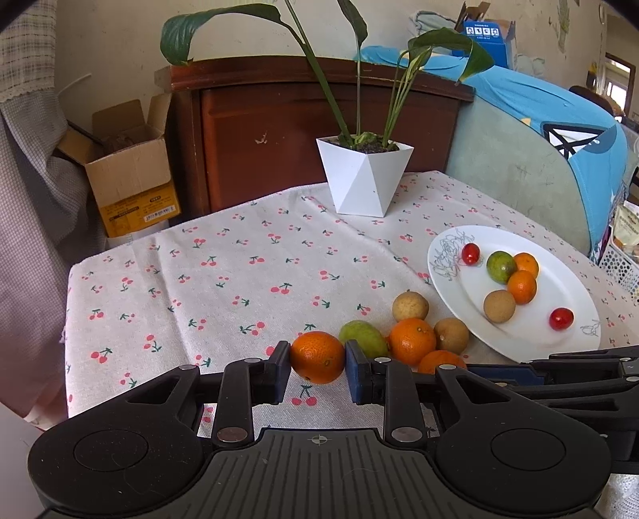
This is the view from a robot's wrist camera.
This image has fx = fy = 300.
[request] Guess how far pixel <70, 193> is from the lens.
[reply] Looks like 28cm.
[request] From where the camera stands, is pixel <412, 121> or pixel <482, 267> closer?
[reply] Pixel <482, 267>, I think.
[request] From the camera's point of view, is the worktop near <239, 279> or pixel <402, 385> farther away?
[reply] The worktop near <239, 279>, by depth.
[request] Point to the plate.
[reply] <459, 296>
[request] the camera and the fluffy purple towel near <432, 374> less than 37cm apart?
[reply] I don't see the fluffy purple towel anywhere in the frame.
